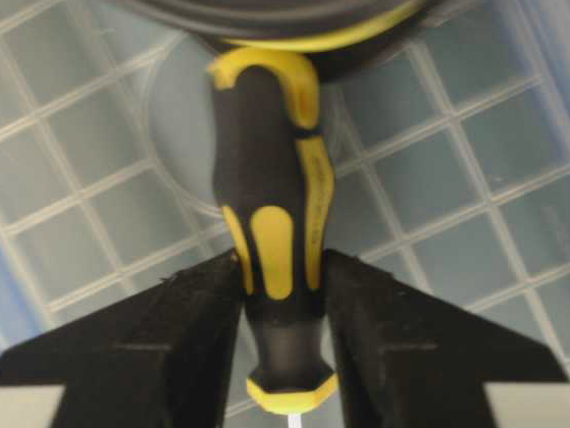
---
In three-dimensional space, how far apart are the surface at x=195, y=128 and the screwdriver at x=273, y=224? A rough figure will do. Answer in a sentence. The 3D distance between the surface at x=195, y=128 and the screwdriver at x=273, y=224 comes to 3 inches.
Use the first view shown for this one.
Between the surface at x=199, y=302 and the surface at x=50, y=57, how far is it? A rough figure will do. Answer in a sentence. In the real scene, the surface at x=50, y=57 and the surface at x=199, y=302 are separated by 4 inches, point to point.
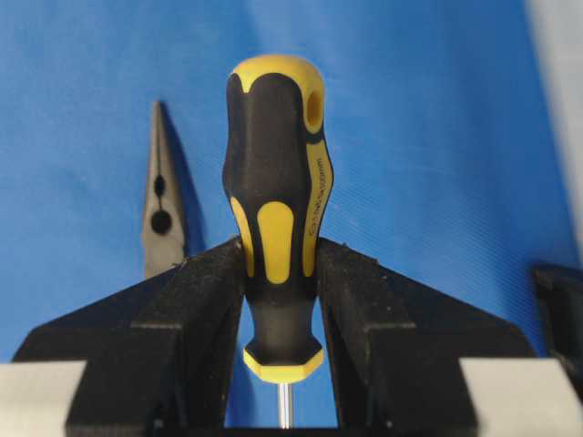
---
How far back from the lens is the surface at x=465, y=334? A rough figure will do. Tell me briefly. The surface at x=465, y=334 is at a depth of 3 inches.
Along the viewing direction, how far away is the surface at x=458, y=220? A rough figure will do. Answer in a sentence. Along the camera's viewing axis, the surface at x=458, y=220 is 9 inches out.
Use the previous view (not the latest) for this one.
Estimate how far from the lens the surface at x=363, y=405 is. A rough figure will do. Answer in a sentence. The camera sees the surface at x=363, y=405 at a depth of 4 inches.
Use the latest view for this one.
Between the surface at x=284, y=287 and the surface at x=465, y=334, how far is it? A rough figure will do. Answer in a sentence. The actual distance between the surface at x=465, y=334 and the surface at x=284, y=287 is close to 2 inches.
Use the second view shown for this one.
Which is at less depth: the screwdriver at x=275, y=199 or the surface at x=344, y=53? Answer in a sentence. In the depth comparison of the screwdriver at x=275, y=199 and the surface at x=344, y=53, the closer one is the screwdriver at x=275, y=199.
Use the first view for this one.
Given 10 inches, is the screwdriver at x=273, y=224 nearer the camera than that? Yes.
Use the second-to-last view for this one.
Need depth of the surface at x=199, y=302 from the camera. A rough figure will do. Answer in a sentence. From the lens, the surface at x=199, y=302 is about 4 inches away.
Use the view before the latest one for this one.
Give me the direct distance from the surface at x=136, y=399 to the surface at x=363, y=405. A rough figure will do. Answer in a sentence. The vector from the surface at x=136, y=399 to the surface at x=363, y=405 has a length of 2 inches.
